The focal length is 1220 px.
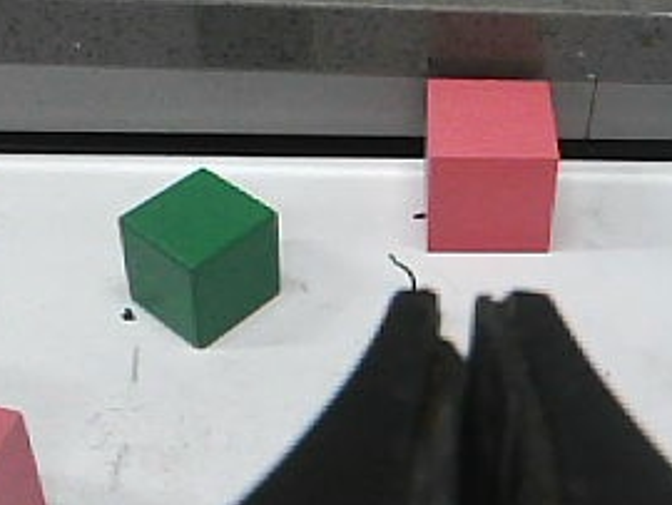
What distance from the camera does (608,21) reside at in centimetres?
57.0

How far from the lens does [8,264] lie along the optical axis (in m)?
0.587

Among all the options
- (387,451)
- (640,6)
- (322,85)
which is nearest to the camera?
(387,451)

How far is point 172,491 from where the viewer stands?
0.494 meters

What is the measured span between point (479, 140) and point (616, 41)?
0.092m

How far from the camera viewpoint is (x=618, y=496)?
8.3cm

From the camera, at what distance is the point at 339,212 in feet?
1.993

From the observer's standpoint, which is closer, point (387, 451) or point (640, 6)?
point (387, 451)

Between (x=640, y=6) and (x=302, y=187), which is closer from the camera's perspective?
(x=640, y=6)

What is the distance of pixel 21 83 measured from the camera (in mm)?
624

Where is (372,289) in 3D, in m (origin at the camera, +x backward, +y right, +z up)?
(-0.570, 0.017, -0.017)

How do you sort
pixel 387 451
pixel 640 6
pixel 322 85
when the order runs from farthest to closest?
pixel 322 85
pixel 640 6
pixel 387 451

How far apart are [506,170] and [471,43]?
0.075 meters

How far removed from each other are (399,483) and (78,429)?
1.474 ft

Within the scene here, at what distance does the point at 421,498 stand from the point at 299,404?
44.1 centimetres

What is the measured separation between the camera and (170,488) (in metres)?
0.495

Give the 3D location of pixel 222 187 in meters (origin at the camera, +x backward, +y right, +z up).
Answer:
(-0.548, -0.050, 0.029)

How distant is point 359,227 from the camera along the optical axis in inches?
23.62

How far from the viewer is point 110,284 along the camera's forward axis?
0.576 metres

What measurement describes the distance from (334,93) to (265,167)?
5.3cm

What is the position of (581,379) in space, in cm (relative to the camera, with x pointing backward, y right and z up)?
(-10.2, 2.0, -1.1)
